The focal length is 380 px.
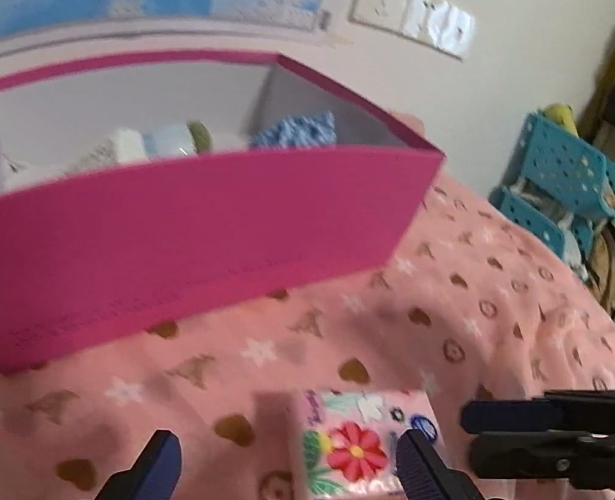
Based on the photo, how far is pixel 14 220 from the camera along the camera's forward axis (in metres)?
0.112

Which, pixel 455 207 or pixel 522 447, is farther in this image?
pixel 455 207

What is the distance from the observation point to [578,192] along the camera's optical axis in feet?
2.291

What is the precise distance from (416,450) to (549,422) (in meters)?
0.120

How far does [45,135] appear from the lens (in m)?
0.285

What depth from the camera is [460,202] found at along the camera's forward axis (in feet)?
1.495

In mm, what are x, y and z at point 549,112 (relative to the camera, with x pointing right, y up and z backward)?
(579, 370, -737)

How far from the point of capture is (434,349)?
23.8cm

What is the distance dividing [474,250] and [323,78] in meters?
0.226

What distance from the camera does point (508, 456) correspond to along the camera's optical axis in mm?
114

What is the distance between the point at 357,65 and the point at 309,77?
0.172 meters

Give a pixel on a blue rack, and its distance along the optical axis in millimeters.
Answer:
(555, 183), 748 millimeters

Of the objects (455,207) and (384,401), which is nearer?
(384,401)

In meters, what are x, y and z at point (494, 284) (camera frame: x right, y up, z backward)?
(0.178, -0.025, -0.325)

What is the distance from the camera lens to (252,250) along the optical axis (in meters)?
0.205

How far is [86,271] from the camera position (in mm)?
148

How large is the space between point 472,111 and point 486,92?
0.054 meters

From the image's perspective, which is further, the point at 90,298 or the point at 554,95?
the point at 554,95
